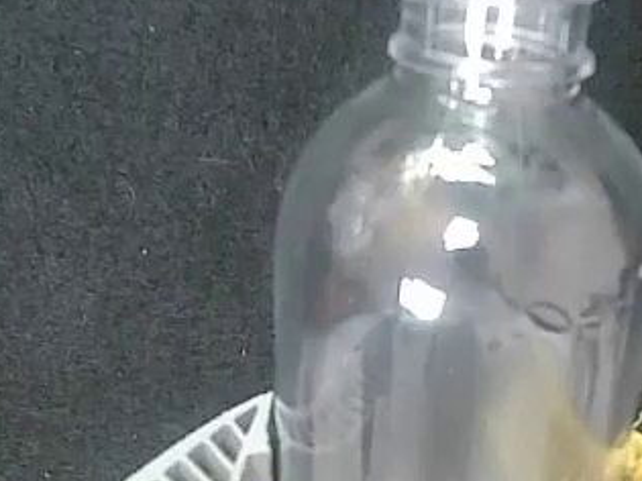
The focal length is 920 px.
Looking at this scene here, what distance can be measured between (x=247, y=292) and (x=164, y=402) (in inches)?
1.21

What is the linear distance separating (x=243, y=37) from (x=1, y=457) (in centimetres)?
10.4

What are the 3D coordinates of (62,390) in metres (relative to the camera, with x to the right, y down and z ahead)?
(-0.053, 0.031, 0.192)

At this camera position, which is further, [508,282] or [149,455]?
[149,455]

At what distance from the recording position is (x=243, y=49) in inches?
6.52

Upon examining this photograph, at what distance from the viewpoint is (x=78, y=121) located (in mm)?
174

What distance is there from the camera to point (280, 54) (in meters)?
0.165

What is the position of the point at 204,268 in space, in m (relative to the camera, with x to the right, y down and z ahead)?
(-0.022, 0.005, 0.179)

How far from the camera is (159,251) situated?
0.180 meters

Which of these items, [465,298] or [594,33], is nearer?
[465,298]

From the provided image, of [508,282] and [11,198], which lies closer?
[508,282]

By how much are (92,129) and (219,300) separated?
0.129 feet

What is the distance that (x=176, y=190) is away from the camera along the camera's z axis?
0.576ft

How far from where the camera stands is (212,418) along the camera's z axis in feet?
0.617

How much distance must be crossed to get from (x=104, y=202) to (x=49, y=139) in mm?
15

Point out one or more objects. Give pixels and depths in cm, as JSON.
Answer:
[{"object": "open-necked bottle", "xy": [465, 325], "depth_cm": 8.9}]

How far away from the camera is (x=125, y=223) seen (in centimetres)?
17.9

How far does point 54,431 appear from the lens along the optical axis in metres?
0.196
